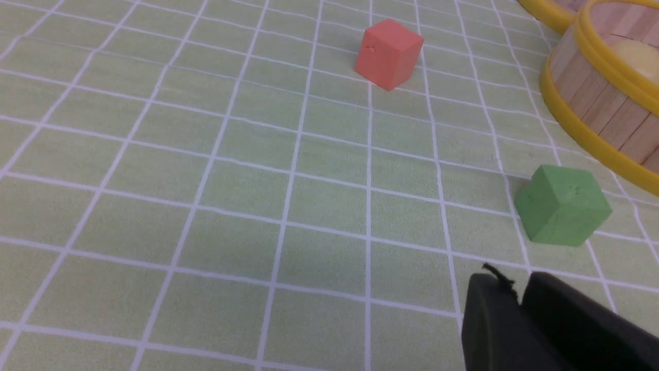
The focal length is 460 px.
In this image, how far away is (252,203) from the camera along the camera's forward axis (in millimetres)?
256

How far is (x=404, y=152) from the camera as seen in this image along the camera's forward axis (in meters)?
0.318

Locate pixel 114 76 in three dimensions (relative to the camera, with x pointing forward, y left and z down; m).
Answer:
(0.304, 0.142, -0.075)

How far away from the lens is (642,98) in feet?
1.073

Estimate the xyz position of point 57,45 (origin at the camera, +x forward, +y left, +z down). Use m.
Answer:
(0.313, 0.184, -0.098)

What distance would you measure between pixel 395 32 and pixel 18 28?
26.4 centimetres

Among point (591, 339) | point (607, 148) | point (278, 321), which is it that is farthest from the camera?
point (607, 148)

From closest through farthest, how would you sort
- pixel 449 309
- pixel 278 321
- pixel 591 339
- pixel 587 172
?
pixel 591 339 < pixel 278 321 < pixel 449 309 < pixel 587 172

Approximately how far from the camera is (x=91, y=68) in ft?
0.998

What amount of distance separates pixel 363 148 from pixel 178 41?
16.2 centimetres

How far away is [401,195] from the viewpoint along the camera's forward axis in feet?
0.943

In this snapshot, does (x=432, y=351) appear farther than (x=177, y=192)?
No

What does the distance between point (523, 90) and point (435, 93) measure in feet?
0.308

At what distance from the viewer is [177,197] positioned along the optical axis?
0.813ft

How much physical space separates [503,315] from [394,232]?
0.171 m

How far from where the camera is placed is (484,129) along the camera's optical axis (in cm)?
35.9

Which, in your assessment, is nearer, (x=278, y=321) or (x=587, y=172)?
(x=278, y=321)

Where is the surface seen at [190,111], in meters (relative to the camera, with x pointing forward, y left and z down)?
(0.297, 0.090, -0.051)

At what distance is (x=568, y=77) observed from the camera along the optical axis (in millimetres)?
383

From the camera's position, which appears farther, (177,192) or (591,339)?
(177,192)

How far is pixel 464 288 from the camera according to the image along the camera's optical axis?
249 mm

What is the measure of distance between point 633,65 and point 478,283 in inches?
13.05

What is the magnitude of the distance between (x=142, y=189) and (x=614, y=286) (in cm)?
27.4
